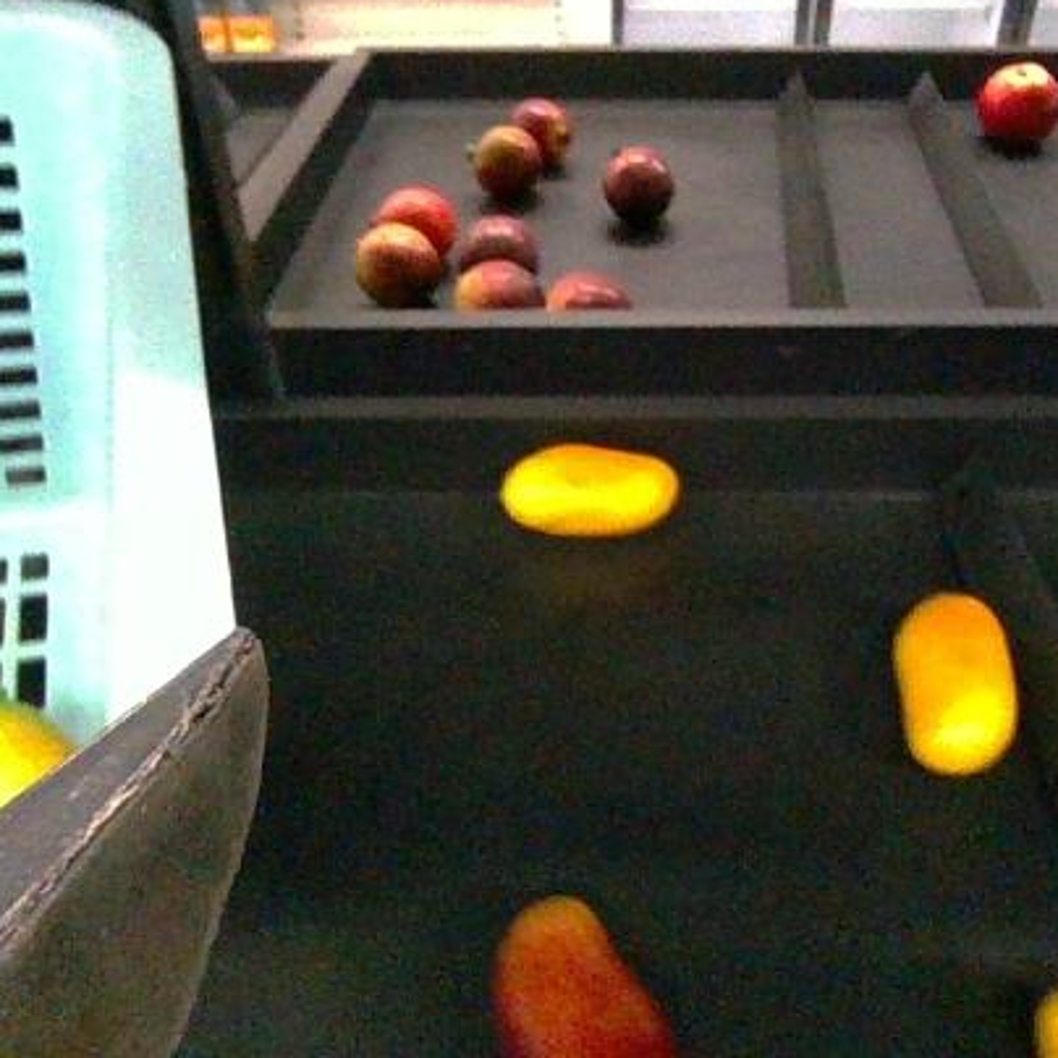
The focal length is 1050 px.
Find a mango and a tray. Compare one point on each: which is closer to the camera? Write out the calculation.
Mango: at (954, 666), depth ≈ 59.1 cm
Tray: at (820, 221), depth ≈ 105.0 cm
Comparison: 59.1 < 105.0
Closer: mango
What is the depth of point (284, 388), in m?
0.86
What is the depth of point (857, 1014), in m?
0.48
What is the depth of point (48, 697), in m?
0.33
